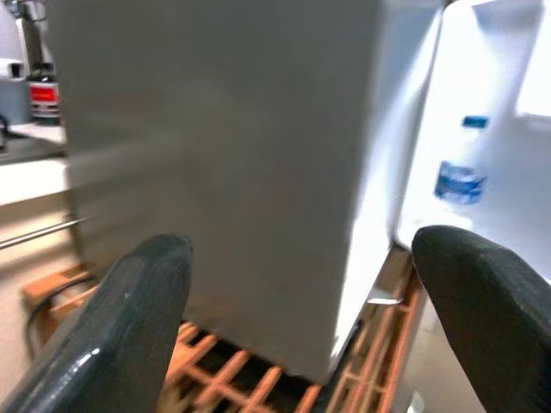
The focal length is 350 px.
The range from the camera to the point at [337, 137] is 10.7 inches.
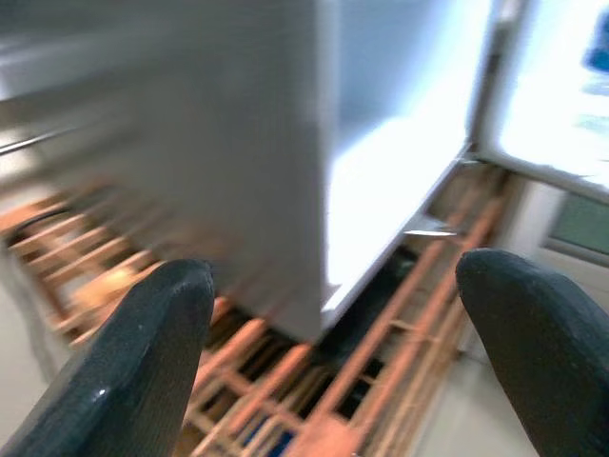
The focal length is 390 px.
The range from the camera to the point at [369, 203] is 16.9 inches.
